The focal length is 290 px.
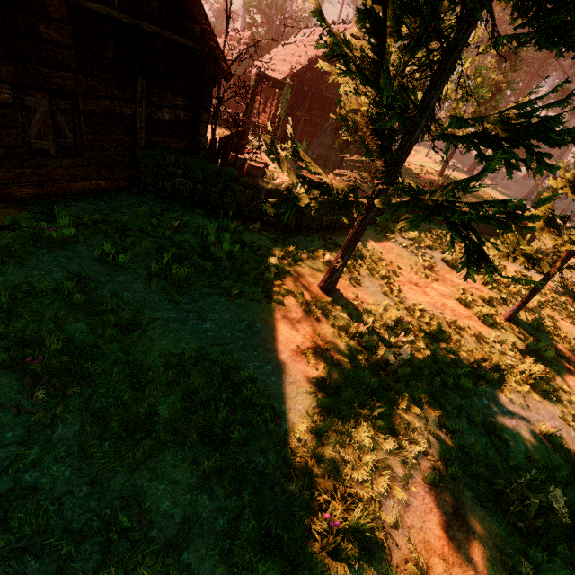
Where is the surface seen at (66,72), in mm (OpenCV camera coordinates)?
(-4324, -4219, 5637)

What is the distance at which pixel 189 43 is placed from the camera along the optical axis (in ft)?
23.2

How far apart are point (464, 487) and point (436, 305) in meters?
5.00

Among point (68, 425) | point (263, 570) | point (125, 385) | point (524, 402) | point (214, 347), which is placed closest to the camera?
point (263, 570)

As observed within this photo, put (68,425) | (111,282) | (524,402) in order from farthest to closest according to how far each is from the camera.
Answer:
(524,402) > (111,282) > (68,425)

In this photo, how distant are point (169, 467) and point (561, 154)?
5447 centimetres

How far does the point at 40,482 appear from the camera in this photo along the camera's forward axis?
8.93 ft

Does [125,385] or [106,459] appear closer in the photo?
[106,459]

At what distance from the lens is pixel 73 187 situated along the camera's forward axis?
682 cm

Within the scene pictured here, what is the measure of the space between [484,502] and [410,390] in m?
1.79

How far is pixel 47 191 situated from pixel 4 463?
5942 mm

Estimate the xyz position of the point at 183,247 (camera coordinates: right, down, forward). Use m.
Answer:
(-2.28, -0.88, 6.31)

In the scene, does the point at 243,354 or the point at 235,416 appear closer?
the point at 235,416

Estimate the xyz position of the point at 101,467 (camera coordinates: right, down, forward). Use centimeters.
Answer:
(-188, 182, 291)

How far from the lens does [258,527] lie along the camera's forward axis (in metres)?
3.04

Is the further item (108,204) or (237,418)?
(108,204)

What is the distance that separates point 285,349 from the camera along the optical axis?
5.06 meters

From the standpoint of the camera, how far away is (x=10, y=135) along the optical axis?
5.46 metres

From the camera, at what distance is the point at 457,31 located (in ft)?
12.3

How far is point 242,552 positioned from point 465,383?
5.06 m

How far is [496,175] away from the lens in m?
44.0

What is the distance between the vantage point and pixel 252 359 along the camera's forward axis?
4625 millimetres

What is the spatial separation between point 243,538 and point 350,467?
5.16ft
